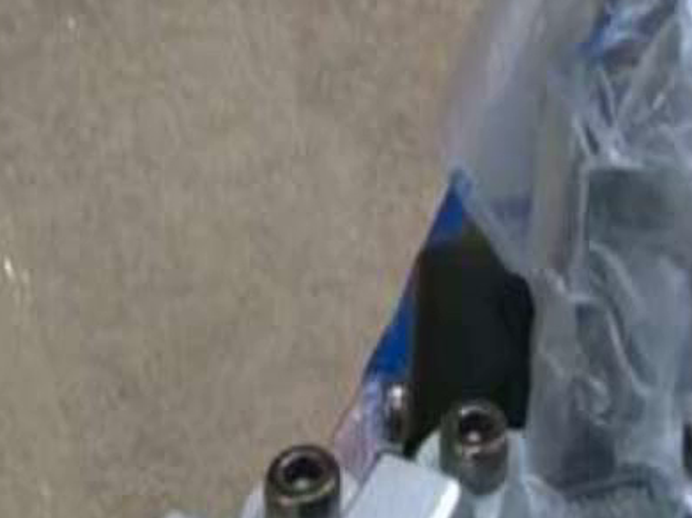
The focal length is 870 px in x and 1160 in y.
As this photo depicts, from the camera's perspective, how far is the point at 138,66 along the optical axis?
540 mm

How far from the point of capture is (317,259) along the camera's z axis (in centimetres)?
52.7

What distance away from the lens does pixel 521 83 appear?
108 millimetres

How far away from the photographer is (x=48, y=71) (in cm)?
52.3

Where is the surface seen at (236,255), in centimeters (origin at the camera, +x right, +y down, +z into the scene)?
(-6.0, -0.2, 51.4)

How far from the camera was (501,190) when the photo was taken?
11.4 cm

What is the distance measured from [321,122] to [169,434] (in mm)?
180

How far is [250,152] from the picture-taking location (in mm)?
540

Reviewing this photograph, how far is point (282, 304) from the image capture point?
0.509 meters

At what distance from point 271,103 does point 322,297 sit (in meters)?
0.104

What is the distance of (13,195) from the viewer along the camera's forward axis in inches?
19.35

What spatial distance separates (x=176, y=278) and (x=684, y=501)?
0.426m

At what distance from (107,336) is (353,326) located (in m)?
0.135

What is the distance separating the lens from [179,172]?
0.523 metres

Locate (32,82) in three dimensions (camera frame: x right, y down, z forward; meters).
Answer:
(-0.174, -0.076, 0.518)

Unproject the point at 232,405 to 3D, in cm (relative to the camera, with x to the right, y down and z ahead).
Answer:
(-5.8, 5.9, 48.2)

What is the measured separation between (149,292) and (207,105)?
10.1cm
